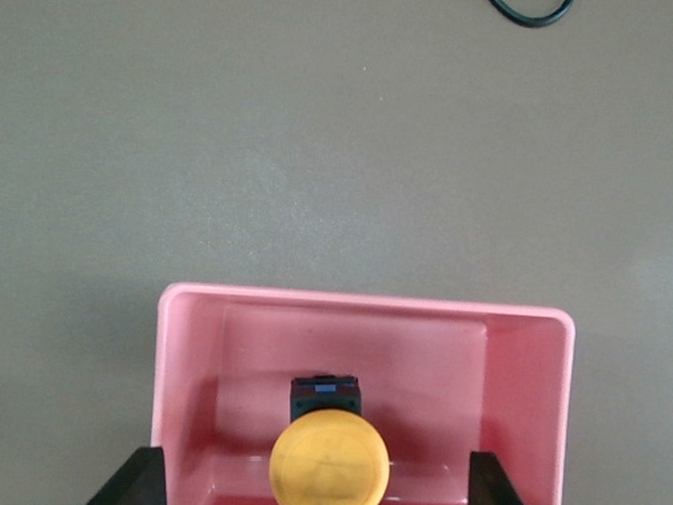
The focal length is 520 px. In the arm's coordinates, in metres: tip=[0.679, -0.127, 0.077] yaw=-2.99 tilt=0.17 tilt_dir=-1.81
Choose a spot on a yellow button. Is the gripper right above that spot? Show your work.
Yellow button: at (329, 473)
Spot straight below the gripper: (321, 463)
Offset right in the image ~ 0.003 m
Offset up in the image ~ -0.002 m
Image right, in the arm's axes = (cos(yaw), sin(yaw)) = (cos(-2.99), sin(-2.99)) = (-0.989, -0.151)
Image up, in the arm's axes = (-sin(yaw), cos(yaw)) = (0.151, -0.989)
Move = offset right * image right + offset up * image up = 0.003 * (-0.989, -0.151) + (-0.002) * (0.151, -0.989) = (-0.003, 0.002) m
Goal = tip + move = (0.679, -0.127) + (-0.003, 0.002) = (0.676, -0.125) m
Distance to move = sqrt((-0.003)**2 + 0.002**2) = 0.004 m
Lined up (within 0.02 m)? 0.004 < 0.02, so yes
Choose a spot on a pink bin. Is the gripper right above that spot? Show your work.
Pink bin: at (526, 354)
Spot straight below the gripper: (321, 463)
Offset right in the image ~ 0.083 m
Offset up in the image ~ 0.029 m
Image right, in the arm's axes = (cos(yaw), sin(yaw)) = (cos(-2.99), sin(-2.99)) = (-0.989, -0.151)
Image up, in the arm's axes = (-sin(yaw), cos(yaw)) = (0.151, -0.989)
Move = offset right * image right + offset up * image up = 0.083 * (-0.989, -0.151) + 0.029 * (0.151, -0.989) = (-0.078, -0.041) m
Goal = tip + move = (0.679, -0.127) + (-0.078, -0.041) = (0.601, -0.168) m
Distance to move = sqrt((-0.078)**2 + (-0.041)**2) = 0.088 m
Lined up (within 0.02 m)? 0.088 >= 0.02, so no
